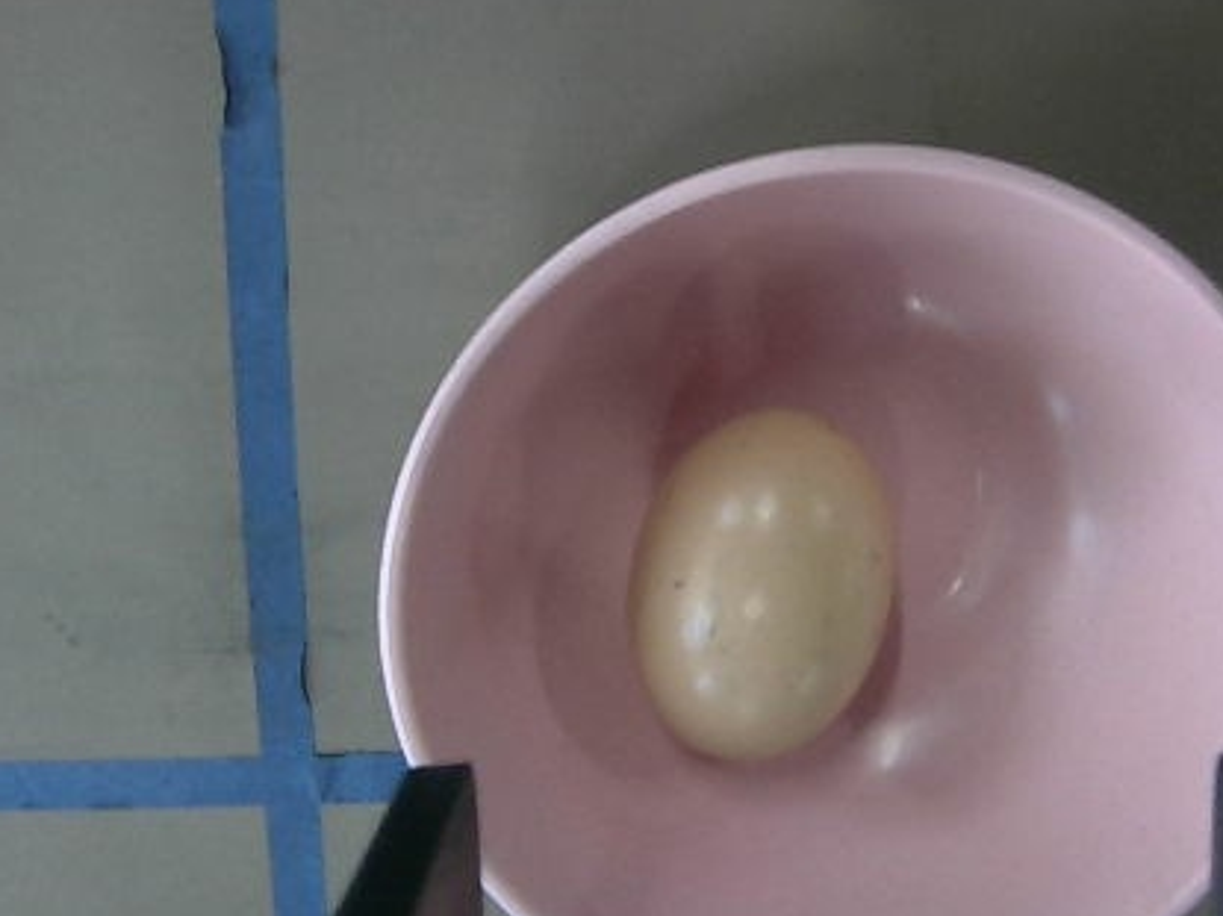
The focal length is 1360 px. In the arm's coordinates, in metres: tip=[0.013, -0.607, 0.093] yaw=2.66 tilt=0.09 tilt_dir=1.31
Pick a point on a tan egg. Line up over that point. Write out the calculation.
Tan egg: at (764, 549)
Going straight down, the gripper lands at: (803, 622)
Error right in the picture ~ -0.006 m
Error up in the picture ~ 0.012 m
Picture right, in the arm's axes = (cos(yaw), sin(yaw)) = (cos(2.66), sin(2.66)) = (-0.886, 0.463)
Picture up, in the arm's axes = (-sin(yaw), cos(yaw)) = (-0.463, -0.886)
Move = error right * picture right + error up * picture up = -0.006 * (-0.886, 0.463) + 0.012 * (-0.463, -0.886) = (0.000, -0.013) m
Goal = tip + move = (0.013, -0.607) + (0.000, -0.013) = (0.013, -0.620) m
Distance to move = sqrt(0.000**2 + (-0.013)**2) = 0.013 m
Already lined up (within 0.02 m)? 0.013 < 0.02, so yes
